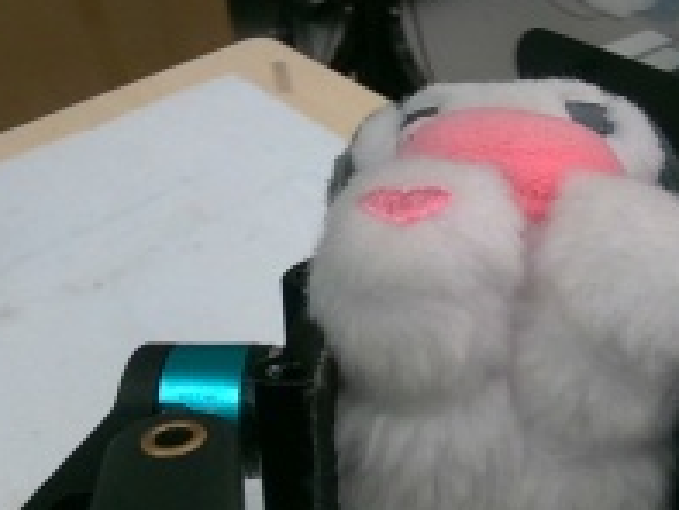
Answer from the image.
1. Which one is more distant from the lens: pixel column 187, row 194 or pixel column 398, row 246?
Pixel column 187, row 194.
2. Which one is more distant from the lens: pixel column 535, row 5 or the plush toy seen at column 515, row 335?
Pixel column 535, row 5.
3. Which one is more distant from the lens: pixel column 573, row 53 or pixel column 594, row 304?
Pixel column 573, row 53.
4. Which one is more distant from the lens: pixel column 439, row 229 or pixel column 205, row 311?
Pixel column 205, row 311.
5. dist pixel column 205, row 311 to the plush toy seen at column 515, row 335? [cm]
It's about 38.6 centimetres.
